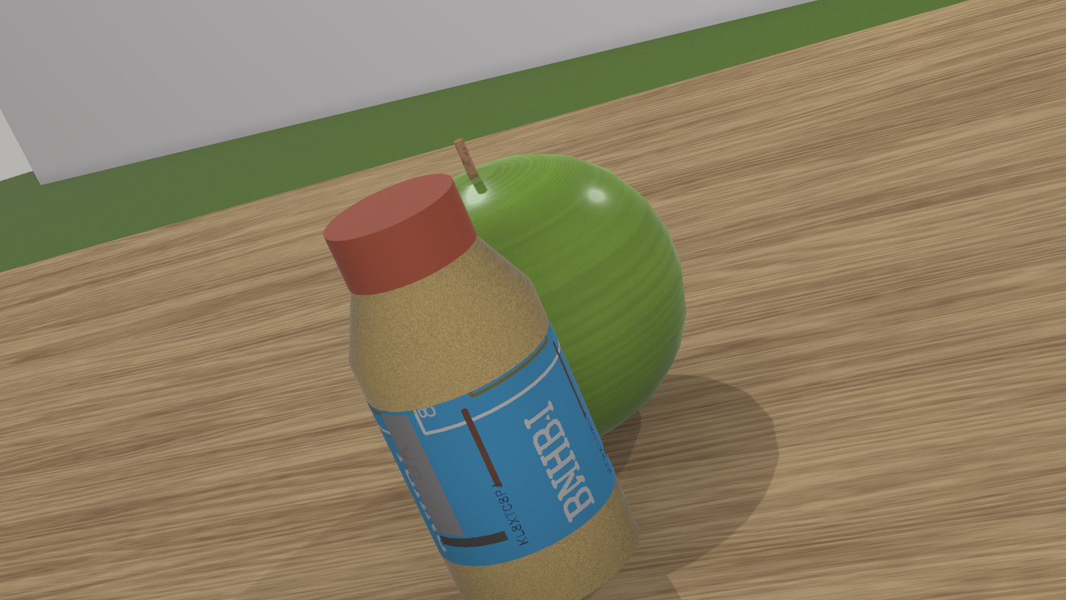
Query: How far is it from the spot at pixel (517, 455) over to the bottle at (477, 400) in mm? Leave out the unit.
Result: 16
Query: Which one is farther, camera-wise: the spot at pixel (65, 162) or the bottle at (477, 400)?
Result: spot at pixel (65, 162)
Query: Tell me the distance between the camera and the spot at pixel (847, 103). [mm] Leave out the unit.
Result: 620
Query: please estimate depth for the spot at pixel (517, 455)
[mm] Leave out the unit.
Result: 377
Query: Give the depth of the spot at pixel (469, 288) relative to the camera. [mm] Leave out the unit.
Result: 372
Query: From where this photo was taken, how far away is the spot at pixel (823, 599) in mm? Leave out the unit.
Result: 353
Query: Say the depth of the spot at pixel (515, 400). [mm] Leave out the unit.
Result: 375
